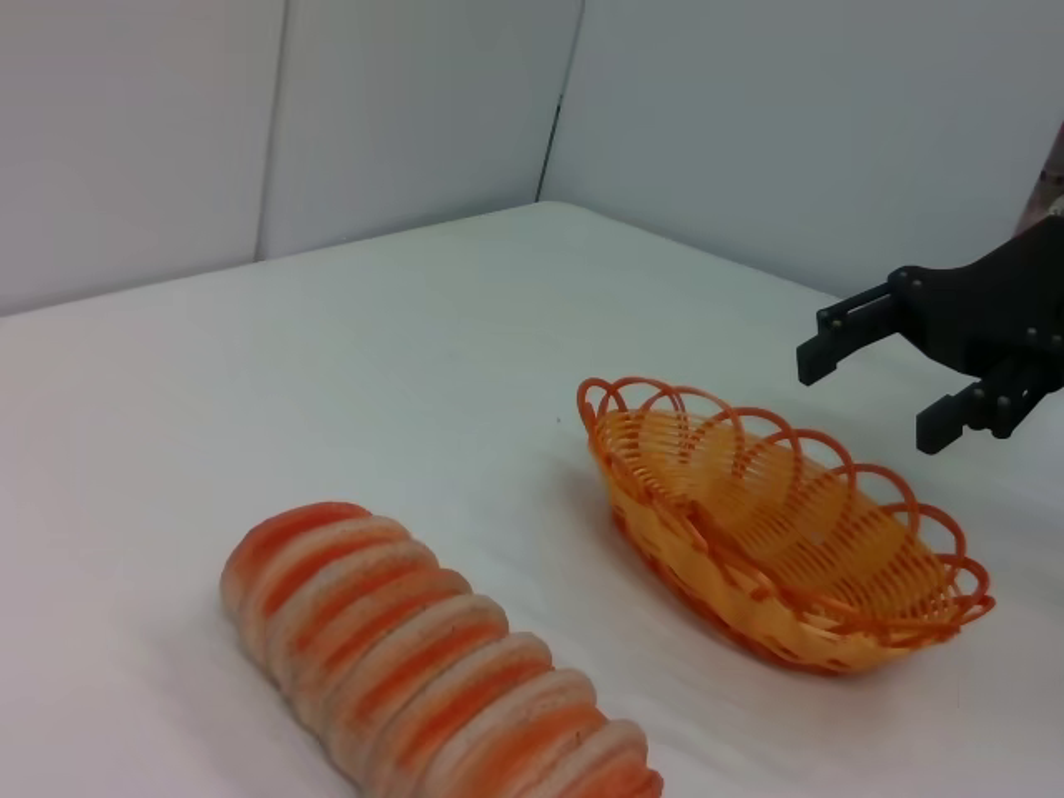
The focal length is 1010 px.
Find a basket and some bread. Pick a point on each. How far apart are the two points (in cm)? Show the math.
Basket: pixel (778, 517), depth ≈ 41.7 cm
Bread: pixel (438, 670), depth ≈ 25.7 cm
Offset across the image ≈ 12.8 cm
Depth offset = 41.7 - 25.7 = 16.0 cm
Distance = √(offset across the image² + depth offset²) = √(12.8² + 16.0²) = 20.5 cm
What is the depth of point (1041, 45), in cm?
71.8
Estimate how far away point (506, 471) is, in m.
0.429
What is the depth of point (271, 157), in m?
0.560
